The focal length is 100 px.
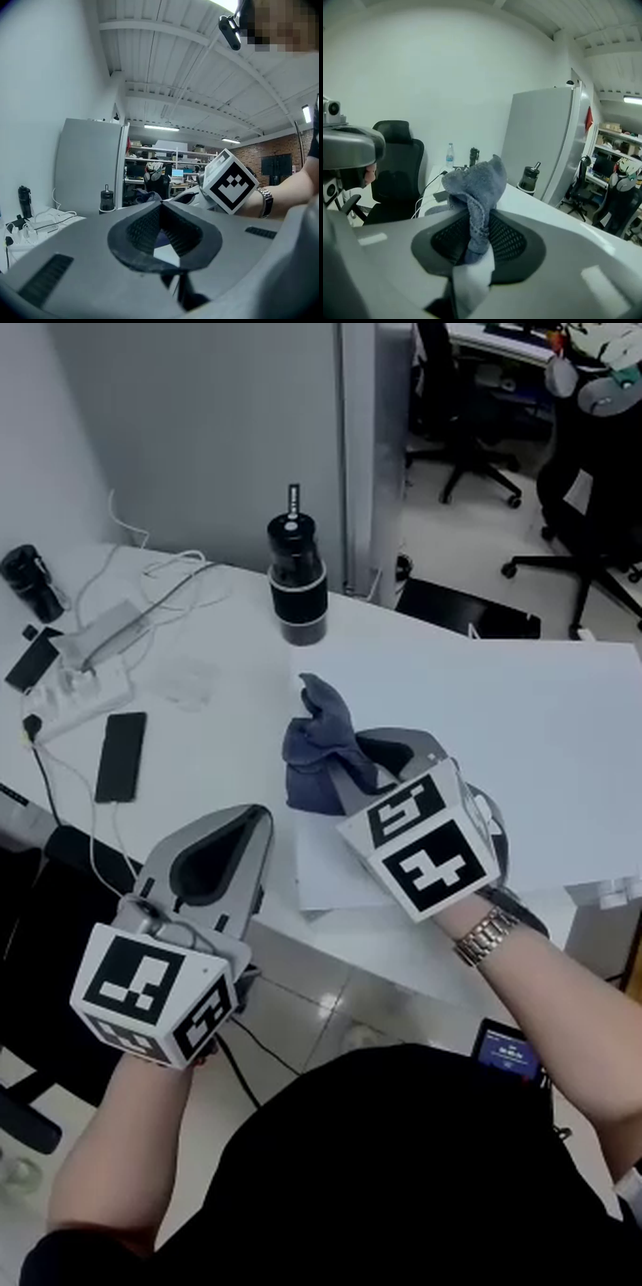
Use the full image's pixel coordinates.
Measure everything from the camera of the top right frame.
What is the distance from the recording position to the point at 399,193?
70.6 centimetres

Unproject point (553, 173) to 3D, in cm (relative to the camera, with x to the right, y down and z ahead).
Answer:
(41.6, 8.1, 50.7)

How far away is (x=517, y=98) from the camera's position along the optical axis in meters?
0.724

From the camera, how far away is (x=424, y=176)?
87.8cm

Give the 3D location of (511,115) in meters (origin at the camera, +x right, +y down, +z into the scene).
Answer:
(0.250, -0.382, 0.801)

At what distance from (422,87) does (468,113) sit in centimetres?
44.5

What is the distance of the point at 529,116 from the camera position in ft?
2.116

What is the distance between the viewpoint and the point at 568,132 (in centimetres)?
42.3

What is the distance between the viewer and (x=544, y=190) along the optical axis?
1.799 ft

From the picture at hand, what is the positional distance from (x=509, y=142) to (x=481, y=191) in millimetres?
801

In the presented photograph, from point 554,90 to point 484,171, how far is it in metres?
0.711

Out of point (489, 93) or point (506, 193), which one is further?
point (489, 93)

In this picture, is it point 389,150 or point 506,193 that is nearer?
point 506,193

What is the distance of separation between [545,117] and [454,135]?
0.714m

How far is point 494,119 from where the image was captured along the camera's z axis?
0.890 m

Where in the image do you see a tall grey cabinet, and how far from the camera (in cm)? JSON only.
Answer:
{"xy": [543, 137], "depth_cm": 56.2}

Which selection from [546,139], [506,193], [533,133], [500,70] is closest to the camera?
[506,193]

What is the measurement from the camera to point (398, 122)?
1.997 ft

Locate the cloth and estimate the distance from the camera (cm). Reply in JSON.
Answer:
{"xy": [475, 183], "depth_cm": 9.6}
